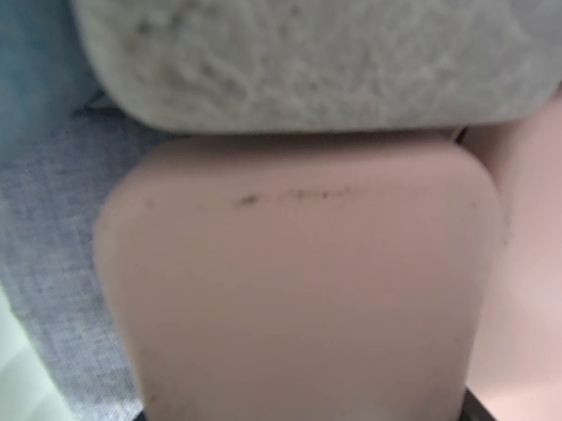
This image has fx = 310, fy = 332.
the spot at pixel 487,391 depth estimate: 3.8 inches
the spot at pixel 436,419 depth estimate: 2.6 inches
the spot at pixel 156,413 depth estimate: 2.5 inches
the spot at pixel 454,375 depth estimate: 2.4 inches
